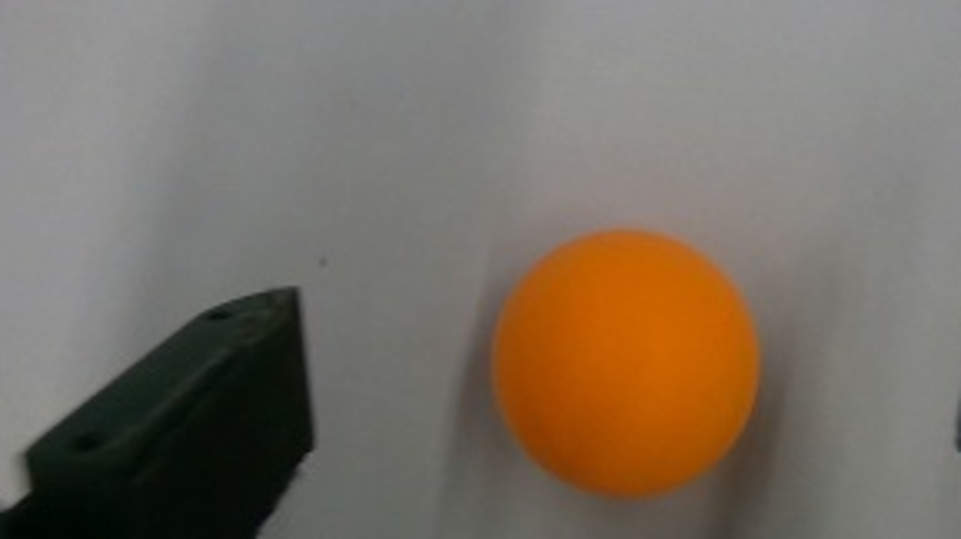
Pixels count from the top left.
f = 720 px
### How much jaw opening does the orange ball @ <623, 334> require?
roughly 3.9 centimetres

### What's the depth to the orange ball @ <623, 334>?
roughly 9.9 centimetres

